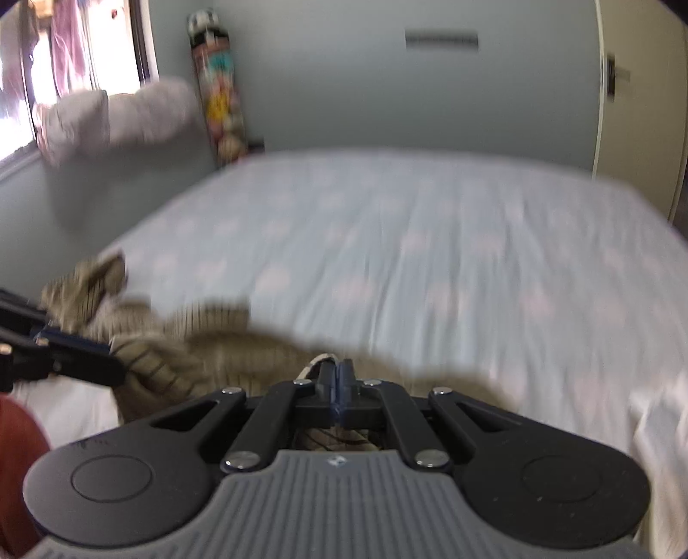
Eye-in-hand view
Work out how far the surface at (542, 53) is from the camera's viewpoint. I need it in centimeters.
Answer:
113.7 centimeters.
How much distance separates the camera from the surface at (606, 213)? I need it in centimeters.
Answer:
66.8 centimeters.
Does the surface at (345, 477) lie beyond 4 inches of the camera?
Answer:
No.
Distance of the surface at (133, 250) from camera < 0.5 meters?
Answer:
No.
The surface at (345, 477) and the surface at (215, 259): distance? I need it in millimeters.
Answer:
653 millimeters.
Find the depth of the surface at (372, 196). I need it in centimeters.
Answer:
81.0 centimeters.
